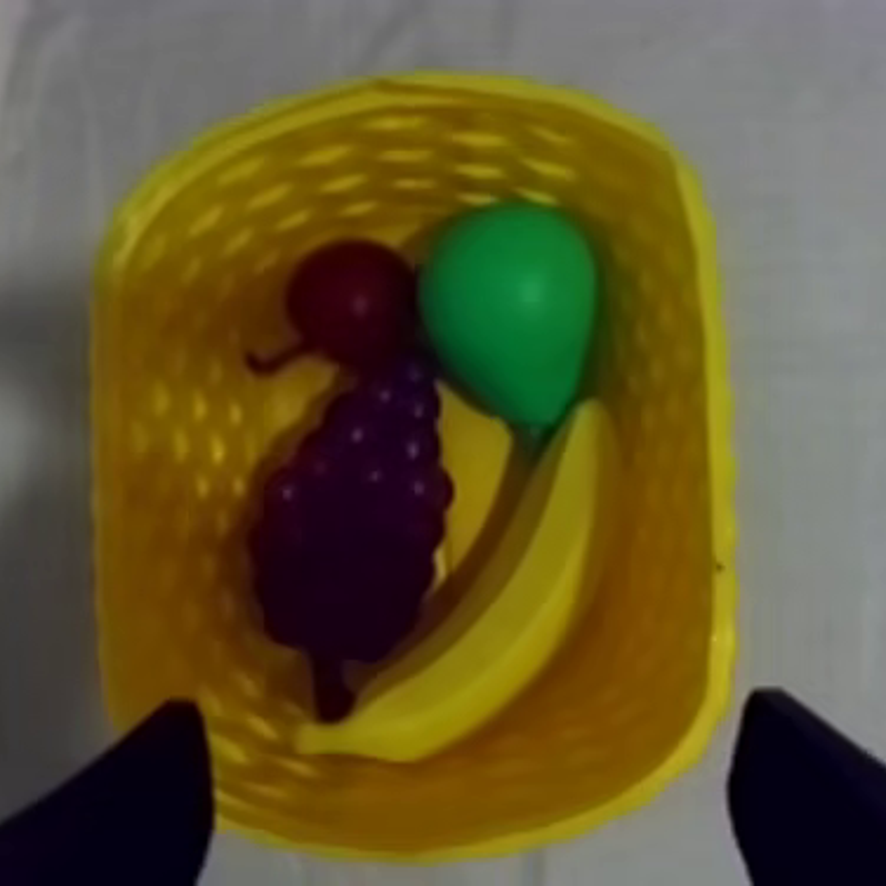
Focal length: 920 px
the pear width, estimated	2.4in
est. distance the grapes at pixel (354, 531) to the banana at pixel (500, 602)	2.2in
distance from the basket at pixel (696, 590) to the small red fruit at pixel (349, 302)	6.0in
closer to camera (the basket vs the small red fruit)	the basket
